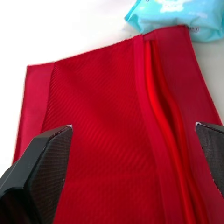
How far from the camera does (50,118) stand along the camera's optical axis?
189 mm

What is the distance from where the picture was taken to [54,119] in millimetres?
188

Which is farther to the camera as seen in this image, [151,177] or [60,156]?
[151,177]

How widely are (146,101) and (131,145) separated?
4.1 centimetres

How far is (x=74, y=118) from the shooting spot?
0.18 metres

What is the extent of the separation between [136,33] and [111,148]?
14.2 centimetres

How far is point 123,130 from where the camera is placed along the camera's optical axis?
15.6cm

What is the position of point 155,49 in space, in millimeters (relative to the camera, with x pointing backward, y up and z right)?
(-182, 63, 43)

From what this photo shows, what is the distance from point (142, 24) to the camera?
0.20m

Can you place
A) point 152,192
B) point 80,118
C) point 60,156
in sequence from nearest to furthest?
point 60,156
point 152,192
point 80,118

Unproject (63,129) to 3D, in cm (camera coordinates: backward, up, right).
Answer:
(-9.2, -0.9, -2.4)

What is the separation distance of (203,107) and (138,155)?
0.224ft

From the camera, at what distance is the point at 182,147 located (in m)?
0.13

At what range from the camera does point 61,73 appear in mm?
215

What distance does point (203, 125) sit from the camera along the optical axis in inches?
3.65

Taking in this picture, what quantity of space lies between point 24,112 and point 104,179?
0.398 feet

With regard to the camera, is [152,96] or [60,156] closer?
[60,156]

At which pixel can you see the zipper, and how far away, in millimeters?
[164,117], 146 millimeters
